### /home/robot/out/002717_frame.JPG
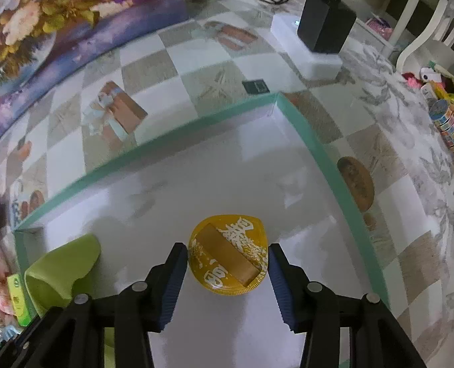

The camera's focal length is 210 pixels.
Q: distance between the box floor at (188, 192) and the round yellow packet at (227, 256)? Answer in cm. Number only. 6.4
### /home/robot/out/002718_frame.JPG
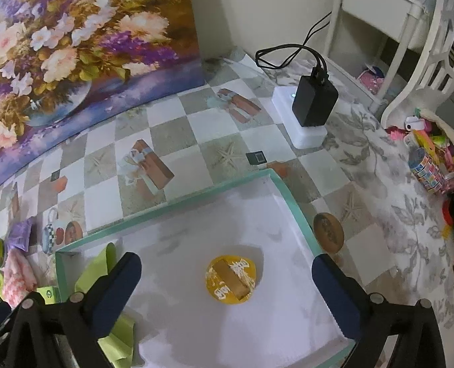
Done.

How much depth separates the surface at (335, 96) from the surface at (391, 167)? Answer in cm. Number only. 5.8
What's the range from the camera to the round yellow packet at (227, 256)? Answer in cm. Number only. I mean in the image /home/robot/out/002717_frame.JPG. 11.4
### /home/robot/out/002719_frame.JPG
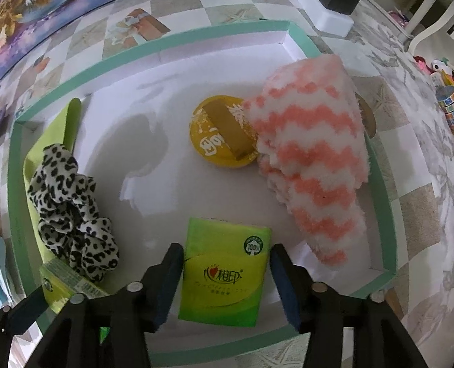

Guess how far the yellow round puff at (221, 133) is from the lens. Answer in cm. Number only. 12.6
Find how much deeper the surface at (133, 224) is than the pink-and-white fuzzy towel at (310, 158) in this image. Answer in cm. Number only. 4.7
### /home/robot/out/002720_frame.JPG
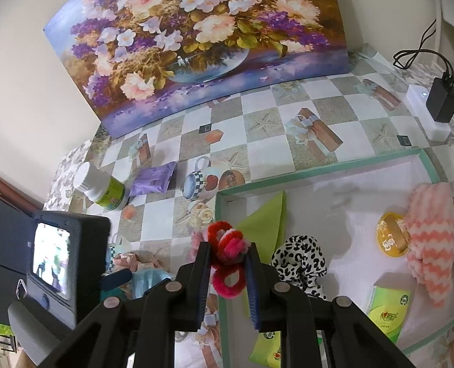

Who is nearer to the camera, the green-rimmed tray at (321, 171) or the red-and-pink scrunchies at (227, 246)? red-and-pink scrunchies
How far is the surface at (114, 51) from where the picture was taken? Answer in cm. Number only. 31.6
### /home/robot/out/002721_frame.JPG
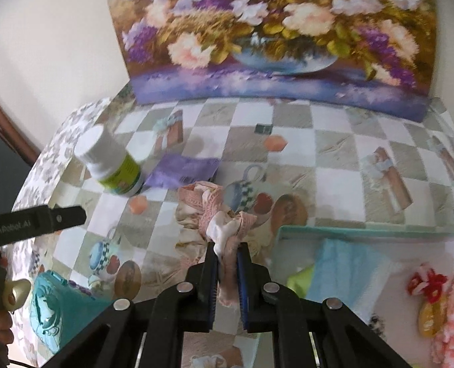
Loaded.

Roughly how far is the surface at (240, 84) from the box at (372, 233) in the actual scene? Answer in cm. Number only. 30.4
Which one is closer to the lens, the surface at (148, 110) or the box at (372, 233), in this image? box at (372, 233)
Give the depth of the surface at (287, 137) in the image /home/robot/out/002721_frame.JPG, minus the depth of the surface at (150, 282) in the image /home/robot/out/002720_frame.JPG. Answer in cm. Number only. 5.1
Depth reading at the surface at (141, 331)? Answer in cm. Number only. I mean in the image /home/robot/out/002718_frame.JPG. 16.9
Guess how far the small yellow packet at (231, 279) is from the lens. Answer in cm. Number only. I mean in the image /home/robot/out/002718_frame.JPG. 18.4
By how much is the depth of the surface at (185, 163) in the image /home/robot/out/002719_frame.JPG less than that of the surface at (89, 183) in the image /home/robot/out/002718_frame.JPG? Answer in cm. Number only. 12.0
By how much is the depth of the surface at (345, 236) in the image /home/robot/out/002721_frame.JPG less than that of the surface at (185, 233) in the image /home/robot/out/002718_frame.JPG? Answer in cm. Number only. 5.6
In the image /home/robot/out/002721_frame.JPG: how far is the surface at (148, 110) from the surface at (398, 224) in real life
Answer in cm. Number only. 46.9
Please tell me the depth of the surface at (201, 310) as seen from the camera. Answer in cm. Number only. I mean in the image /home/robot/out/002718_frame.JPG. 18.4
